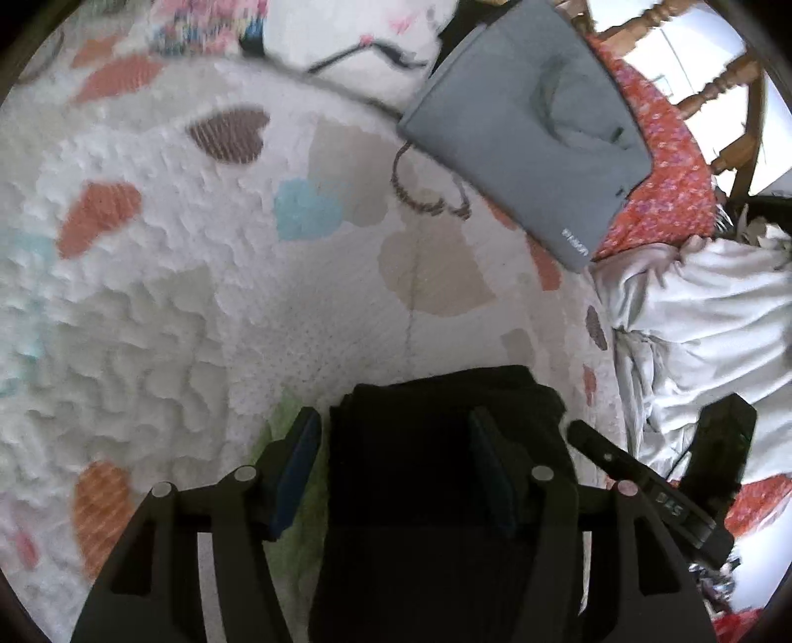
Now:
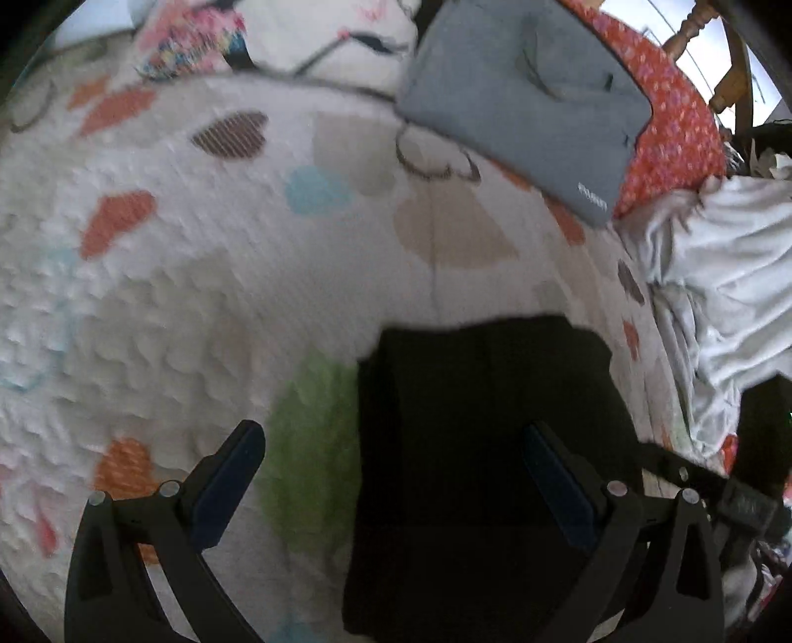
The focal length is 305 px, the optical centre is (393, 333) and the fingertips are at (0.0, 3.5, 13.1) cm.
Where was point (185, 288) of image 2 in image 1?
[164, 307]
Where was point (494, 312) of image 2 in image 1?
[461, 361]
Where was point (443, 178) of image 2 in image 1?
[434, 211]
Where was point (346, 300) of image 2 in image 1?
[324, 339]
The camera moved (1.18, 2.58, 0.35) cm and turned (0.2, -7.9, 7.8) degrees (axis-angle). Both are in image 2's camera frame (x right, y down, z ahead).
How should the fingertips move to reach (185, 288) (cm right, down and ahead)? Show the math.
In image 1: (164, 307)
Lens distortion: too large to triangulate
Depth: about 13.3 cm
Right of the camera: about -11.0 cm
Down from the camera: about -2.4 cm
From the fingertips = (right, down, depth) - fingertips = (-11.0, -2.4, 13.3) - (0.0, 3.5, 13.1) = (-11.0, -5.9, 0.2) cm
Would the fingertips close on that exact spot? no
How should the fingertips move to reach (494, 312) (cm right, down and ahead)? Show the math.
In image 1: (461, 361)
Lens distortion: small
Corrected for the turn = (461, 361) rotated by (-0.2, 7.9, -7.8) degrees = (510, 350)
Parallax in y = 350 - 312 = 38 px
Pixels from centre = 350 - 333 = 17 px
Depth = (focal length * move down - pixels from centre * move ahead) / parallax = (305 * 2.58 - 17 * 0.35) / 38 = (786.9 - 5.95) / 38 = 780.95 / 38 = 20.6 cm
Right of the camera: about 7.1 cm
Down from the camera: about -1.5 cm
From the fingertips = (right, down, depth) - fingertips = (7.1, -1.5, 20.6) - (0.0, 3.5, 13.1) = (7.1, -5.0, 7.5) cm
Would the fingertips close on that exact spot? no
